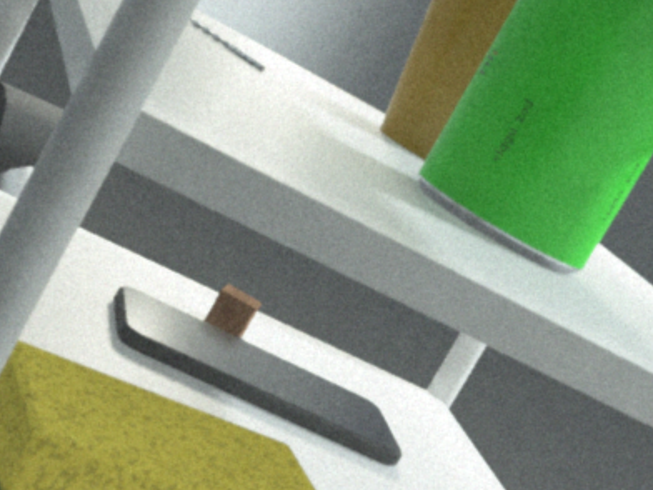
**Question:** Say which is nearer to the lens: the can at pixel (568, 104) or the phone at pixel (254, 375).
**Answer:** The can is in front.

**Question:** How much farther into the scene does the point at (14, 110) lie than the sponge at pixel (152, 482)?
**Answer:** Something like 60.0 centimeters.

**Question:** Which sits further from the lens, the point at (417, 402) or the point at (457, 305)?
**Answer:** I think the point at (417, 402).

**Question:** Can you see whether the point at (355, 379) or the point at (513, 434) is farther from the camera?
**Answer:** The point at (513, 434) is the farther one.

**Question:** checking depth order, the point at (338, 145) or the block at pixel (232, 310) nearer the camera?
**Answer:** I'd say the point at (338, 145).

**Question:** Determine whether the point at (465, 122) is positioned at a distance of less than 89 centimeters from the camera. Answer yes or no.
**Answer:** Yes.

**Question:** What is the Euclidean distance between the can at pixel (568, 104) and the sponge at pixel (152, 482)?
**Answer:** My estimate is 20.1 centimeters.

